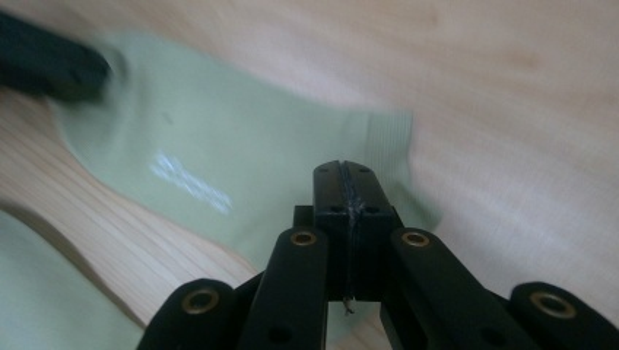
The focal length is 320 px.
[request] what's the real distance the surface at (88, 25) to the surface at (448, 104)
I need it in cm. No need to be exact. Spell it out.
[reply] Nineteen centimetres.
[request] What's the z-distance of the surface at (485, 161) from the camera? I need it in cm. No need to be exact. Spell it out.
[reply] Thirteen centimetres.
[request] Say the depth of the surface at (85, 56). I need it in cm. No need to be exact. Spell it out.
[reply] Fourteen centimetres.
[request] Range to the surface at (375, 292)? I need it in cm. No need to be exact. Spell it out.
[reply] Eight centimetres.
